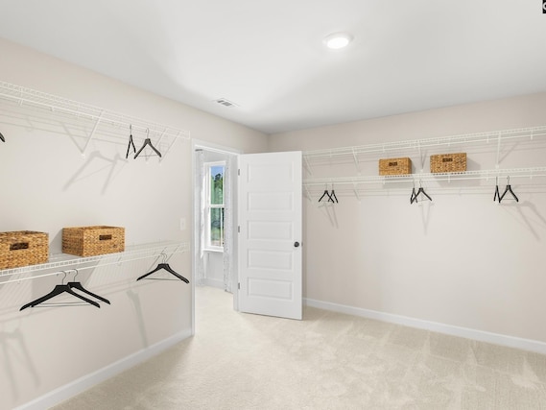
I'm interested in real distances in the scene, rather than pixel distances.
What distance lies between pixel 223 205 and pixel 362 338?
3.05 metres

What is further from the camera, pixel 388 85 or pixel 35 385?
pixel 388 85

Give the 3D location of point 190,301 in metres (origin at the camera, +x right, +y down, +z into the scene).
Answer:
(-0.89, 1.03, 3.43)

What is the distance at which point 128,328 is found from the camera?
110 inches

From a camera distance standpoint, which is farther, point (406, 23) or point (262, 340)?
point (262, 340)

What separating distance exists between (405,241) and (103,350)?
3.29 meters

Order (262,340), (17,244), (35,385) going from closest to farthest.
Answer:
(17,244)
(35,385)
(262,340)

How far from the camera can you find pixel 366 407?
229 cm

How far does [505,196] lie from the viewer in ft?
11.0

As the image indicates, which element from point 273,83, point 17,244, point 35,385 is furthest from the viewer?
point 273,83

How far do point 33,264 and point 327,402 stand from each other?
215cm

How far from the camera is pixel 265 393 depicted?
2441mm

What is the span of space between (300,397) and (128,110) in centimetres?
272

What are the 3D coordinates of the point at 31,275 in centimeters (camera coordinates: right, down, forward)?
(-164, 47, 212)

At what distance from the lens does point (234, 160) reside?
437 centimetres

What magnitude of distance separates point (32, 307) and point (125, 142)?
1449 millimetres

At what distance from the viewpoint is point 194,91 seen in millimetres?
2974

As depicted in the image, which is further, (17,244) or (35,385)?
(35,385)

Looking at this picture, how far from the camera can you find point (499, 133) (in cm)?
323

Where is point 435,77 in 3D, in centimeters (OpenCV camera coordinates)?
(136, -107, 276)

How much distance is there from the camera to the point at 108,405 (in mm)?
2260

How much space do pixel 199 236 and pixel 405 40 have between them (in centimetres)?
444

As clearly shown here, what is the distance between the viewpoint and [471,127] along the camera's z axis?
3.49m
